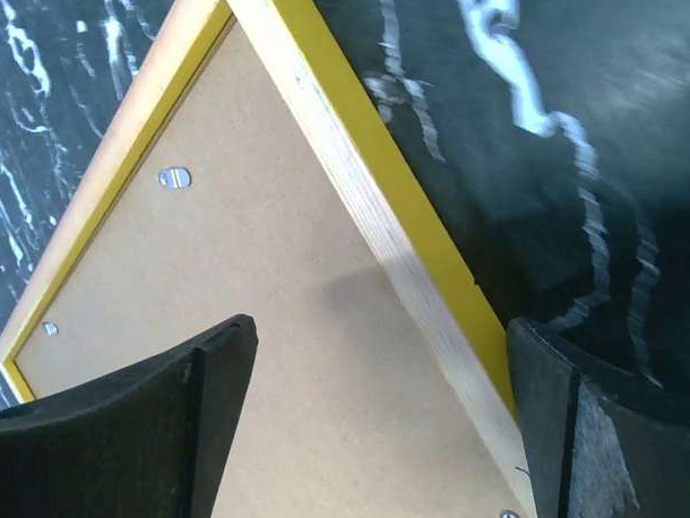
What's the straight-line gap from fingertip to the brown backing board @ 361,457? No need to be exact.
9 cm
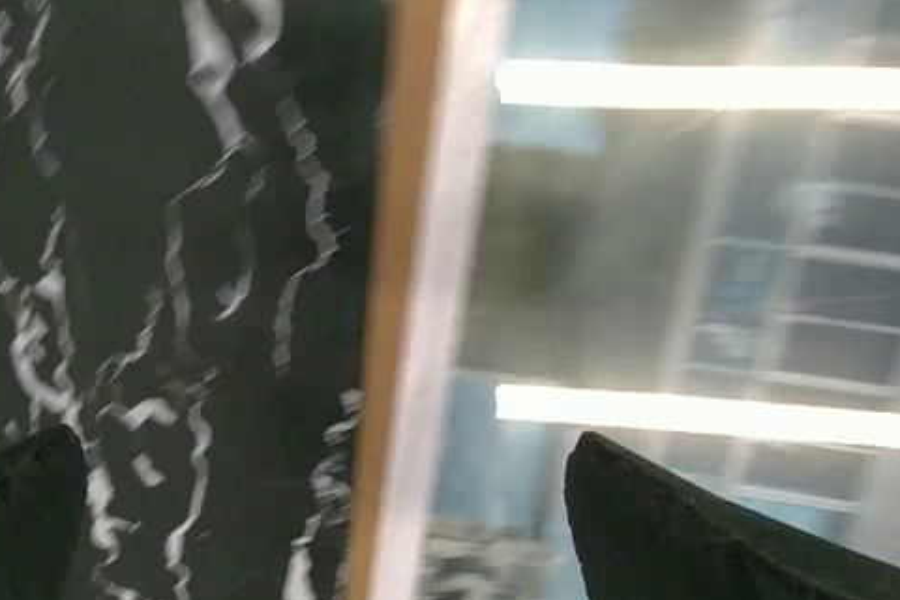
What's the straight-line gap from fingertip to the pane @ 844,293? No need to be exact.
16 cm
